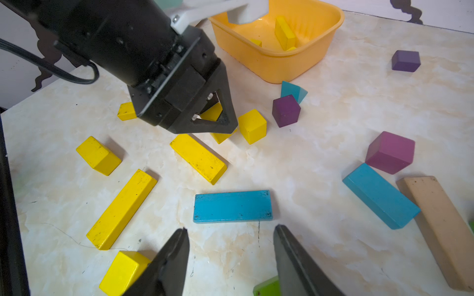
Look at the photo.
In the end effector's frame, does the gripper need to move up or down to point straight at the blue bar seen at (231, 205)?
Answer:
down
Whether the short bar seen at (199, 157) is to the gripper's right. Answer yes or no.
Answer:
no
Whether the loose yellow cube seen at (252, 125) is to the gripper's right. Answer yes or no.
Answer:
yes
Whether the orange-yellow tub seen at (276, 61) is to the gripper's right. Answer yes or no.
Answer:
yes
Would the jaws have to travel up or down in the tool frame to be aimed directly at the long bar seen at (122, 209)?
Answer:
down
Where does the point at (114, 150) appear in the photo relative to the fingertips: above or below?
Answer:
above
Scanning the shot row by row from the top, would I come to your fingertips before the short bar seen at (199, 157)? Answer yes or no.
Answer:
no
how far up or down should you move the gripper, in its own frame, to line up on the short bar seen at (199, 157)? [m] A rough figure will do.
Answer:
down: 0.03 meters
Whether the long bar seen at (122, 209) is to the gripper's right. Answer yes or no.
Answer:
no
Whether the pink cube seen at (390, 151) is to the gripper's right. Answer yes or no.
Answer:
yes
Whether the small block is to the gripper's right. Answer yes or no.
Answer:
no
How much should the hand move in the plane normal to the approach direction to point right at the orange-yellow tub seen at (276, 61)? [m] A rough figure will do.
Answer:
right: 0.07 meters, up: 0.08 meters
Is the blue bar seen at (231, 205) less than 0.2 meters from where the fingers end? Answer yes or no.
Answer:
yes
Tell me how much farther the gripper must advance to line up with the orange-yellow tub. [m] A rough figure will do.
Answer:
0.22 meters
